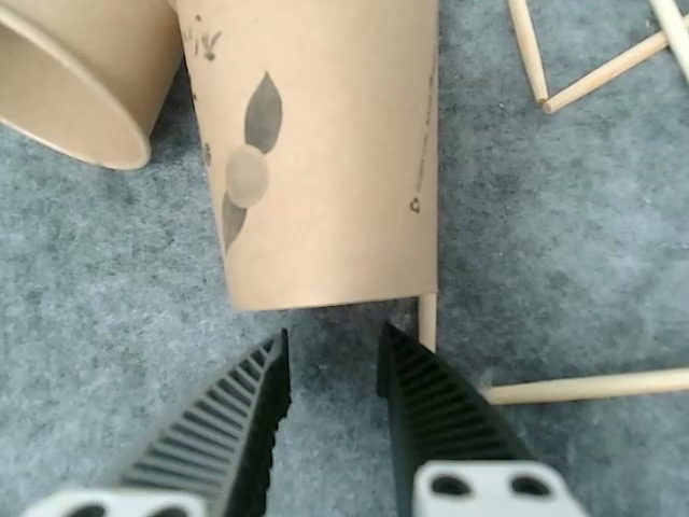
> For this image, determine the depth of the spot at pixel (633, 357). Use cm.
12.1 cm.
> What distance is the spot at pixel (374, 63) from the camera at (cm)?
8.5 cm.
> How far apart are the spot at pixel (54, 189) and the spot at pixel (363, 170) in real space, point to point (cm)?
11.0 cm.
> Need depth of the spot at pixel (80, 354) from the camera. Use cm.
14.1 cm.
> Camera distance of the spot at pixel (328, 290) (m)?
0.086 m.
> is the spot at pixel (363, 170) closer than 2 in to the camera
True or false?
False.
